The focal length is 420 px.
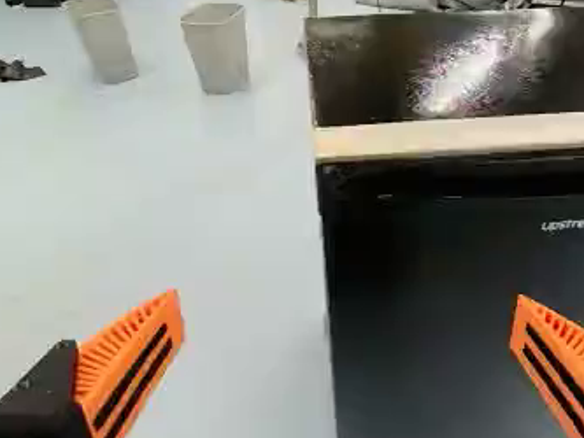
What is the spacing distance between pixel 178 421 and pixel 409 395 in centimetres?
64.3

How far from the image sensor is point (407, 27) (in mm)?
575

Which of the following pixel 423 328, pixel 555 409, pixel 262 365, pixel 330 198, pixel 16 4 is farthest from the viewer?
pixel 16 4

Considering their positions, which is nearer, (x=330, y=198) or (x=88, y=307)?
(x=330, y=198)

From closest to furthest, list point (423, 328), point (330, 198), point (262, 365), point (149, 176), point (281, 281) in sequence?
1. point (330, 198)
2. point (423, 328)
3. point (262, 365)
4. point (281, 281)
5. point (149, 176)

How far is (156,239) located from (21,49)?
2403 mm

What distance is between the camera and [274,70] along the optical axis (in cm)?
249.2

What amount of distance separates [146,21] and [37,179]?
2.049 m

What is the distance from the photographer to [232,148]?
189.4cm

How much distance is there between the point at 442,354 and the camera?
50.8cm

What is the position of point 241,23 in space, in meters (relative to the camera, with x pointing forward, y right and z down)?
(2.088, -0.240, -0.960)

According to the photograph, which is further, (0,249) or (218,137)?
(218,137)

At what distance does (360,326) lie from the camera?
0.471 m

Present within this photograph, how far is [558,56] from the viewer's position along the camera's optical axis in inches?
18.78

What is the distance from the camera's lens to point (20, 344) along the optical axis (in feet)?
4.039

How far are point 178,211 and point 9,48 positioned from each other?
2416 mm

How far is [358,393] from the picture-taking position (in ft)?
1.887

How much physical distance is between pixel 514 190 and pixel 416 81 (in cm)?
18.1

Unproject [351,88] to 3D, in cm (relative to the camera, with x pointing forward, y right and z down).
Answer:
(45.3, 6.7, -14.4)

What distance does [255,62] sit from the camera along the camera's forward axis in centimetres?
261.2

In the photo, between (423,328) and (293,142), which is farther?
(293,142)

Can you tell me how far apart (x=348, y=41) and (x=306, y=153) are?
1.254 metres

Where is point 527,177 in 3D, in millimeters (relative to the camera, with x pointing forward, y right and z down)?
(340, 205, -36)
